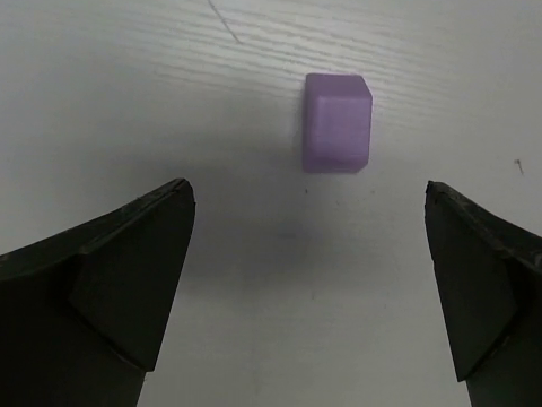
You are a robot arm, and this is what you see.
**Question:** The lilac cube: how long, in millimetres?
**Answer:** 49

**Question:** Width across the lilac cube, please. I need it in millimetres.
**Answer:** 32

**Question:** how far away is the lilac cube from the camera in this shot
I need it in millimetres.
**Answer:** 209

